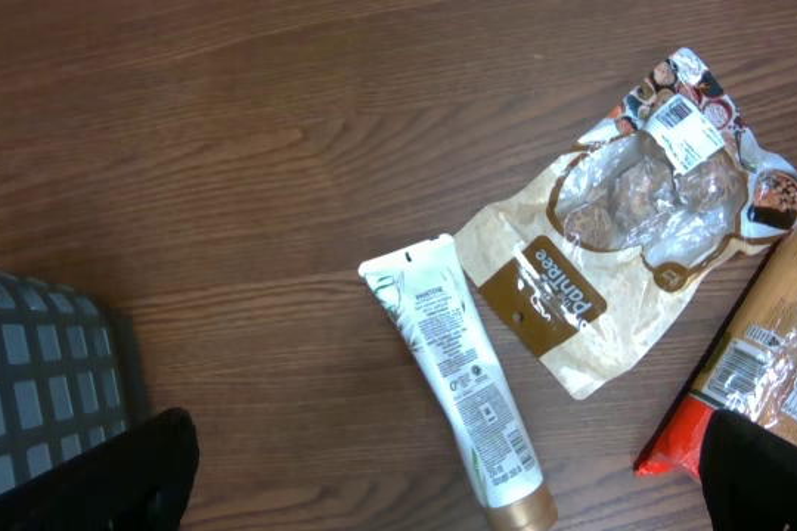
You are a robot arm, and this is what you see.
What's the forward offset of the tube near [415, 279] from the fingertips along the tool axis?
9.3 in
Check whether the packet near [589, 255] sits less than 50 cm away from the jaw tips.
yes
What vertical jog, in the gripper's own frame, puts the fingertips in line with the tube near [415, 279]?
3.4 in down
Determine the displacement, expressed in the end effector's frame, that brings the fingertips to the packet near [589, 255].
4.1 in to the right, then 2.7 in down, then 9.2 in forward
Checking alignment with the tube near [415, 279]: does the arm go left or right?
left
